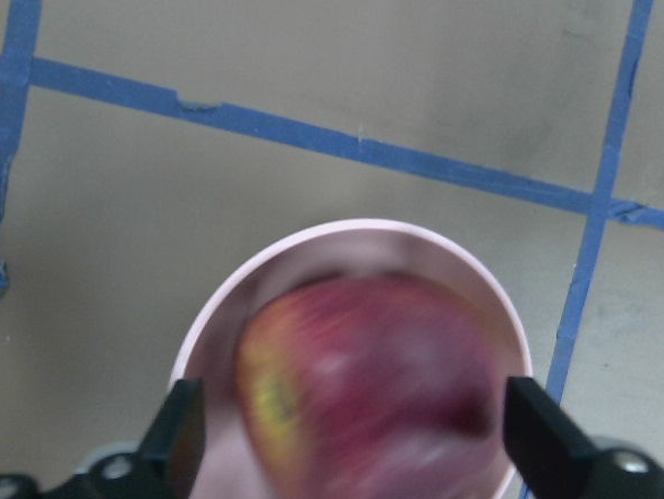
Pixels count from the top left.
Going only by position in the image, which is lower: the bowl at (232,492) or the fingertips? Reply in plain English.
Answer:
In the image, the bowl at (232,492) appears lower than the fingertips.
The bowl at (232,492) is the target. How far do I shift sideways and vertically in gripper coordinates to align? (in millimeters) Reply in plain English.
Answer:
It's 44 millimeters to the left and 58 millimeters down in the gripper's frame.
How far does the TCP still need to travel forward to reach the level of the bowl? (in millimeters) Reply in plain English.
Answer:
The bowl is 37 millimeters ahead.
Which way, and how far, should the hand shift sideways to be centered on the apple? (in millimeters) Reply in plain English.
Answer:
Roughly 3 millimeters to the right.
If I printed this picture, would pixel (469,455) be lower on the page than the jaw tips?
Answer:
Yes.
